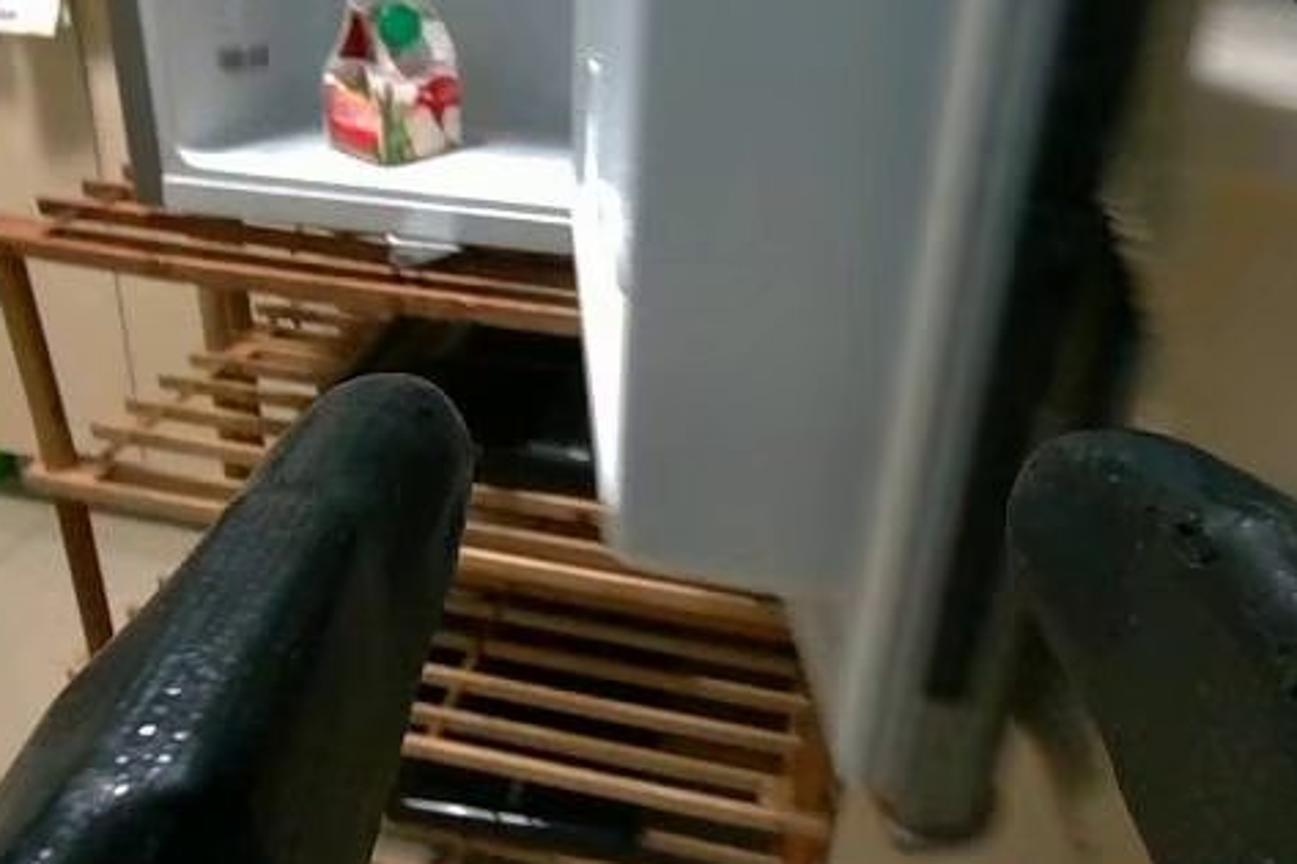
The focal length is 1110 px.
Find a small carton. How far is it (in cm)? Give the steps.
Pixel: (393, 86)
Opposite edges: (324, 71), (456, 71)
Span in pixels = 456 - 324 = 132 px
Real span ≈ 8.6 cm
Depth = focal length * real span / span in pixels = 1110 * 8.6 / 132 = 72.3 cm
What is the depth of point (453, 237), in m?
0.683
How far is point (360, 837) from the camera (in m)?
0.075
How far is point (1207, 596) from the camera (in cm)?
7.3
